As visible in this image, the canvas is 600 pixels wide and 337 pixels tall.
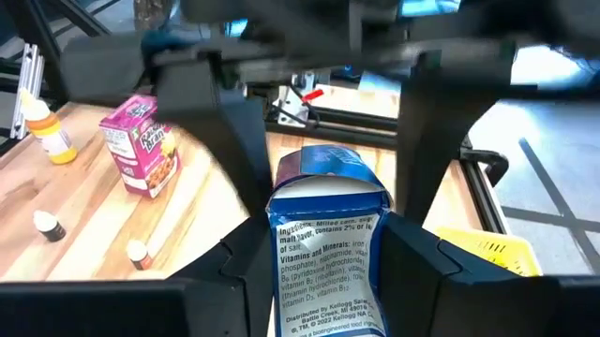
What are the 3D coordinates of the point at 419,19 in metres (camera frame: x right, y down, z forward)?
(0.042, -0.051, 0.104)

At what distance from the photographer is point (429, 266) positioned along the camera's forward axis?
6.3 cm

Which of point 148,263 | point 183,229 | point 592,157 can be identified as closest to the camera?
point 148,263

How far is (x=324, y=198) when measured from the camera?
8.9cm

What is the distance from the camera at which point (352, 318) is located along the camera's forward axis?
0.09 meters

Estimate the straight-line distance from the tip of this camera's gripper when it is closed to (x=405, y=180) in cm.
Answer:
3.7

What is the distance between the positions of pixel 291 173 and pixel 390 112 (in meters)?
0.57

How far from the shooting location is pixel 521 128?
2168 millimetres

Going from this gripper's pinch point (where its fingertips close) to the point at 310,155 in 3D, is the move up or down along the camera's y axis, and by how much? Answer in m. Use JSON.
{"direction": "up", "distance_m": 0.022}

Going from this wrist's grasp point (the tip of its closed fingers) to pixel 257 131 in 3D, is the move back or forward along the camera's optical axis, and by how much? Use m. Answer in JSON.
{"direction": "forward", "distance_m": 0.026}

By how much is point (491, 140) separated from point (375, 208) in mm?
2339

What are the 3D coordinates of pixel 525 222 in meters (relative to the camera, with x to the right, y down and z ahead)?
(1.174, 0.292, 1.560)

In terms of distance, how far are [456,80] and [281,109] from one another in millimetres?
463

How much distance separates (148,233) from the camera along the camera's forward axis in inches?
15.30

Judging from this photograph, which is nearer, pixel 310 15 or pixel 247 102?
pixel 310 15

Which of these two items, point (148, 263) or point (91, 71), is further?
point (148, 263)

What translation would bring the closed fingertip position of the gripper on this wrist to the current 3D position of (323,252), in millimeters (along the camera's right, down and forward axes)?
(-3, 7, -21)

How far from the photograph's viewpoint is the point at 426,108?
0.334ft

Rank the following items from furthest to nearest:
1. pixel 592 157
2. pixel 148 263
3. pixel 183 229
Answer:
pixel 592 157 > pixel 183 229 > pixel 148 263

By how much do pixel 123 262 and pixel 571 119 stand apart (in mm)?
3045

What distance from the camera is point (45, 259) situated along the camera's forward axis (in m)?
0.35

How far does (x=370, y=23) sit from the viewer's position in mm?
100

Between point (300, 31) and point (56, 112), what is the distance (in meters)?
0.62

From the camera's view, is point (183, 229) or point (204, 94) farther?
point (183, 229)

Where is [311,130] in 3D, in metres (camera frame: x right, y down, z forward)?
(0.023, -0.063, 0.540)

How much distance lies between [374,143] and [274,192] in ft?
1.56

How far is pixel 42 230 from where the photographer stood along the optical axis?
35.0 centimetres
